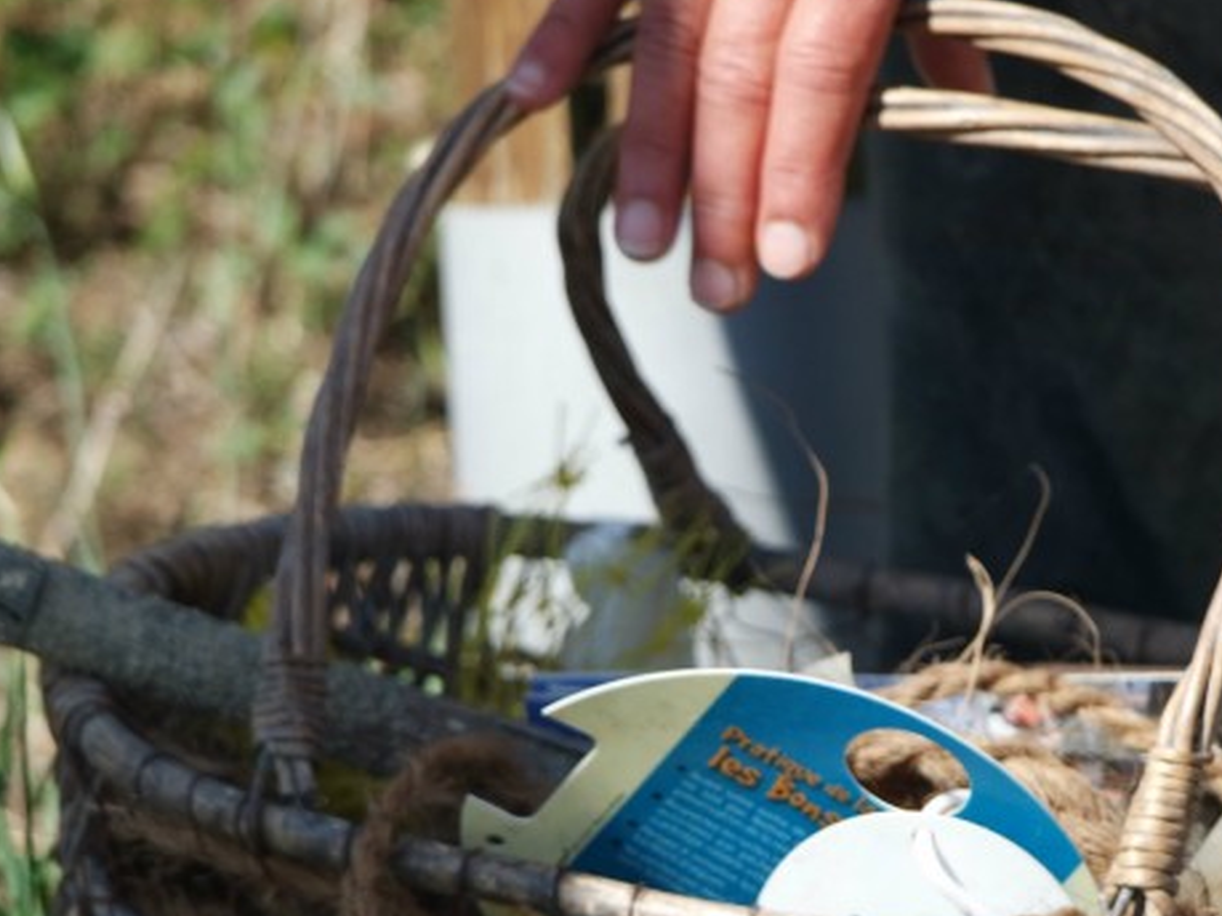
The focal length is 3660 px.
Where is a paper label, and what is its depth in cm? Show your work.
Position in the image: (722, 816)
Opposite edges: (467, 842), (1005, 773)
Size in pixels = √((1005 - 467)² + (842 - 773)²) = 542 px
Actual size ≈ 13.6 cm
Depth = focal length · actual size / size in pixels = 3660 · 13.6 / 542 = 91.8 cm
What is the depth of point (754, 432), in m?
1.352
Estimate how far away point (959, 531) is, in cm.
126.9
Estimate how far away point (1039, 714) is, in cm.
102.5
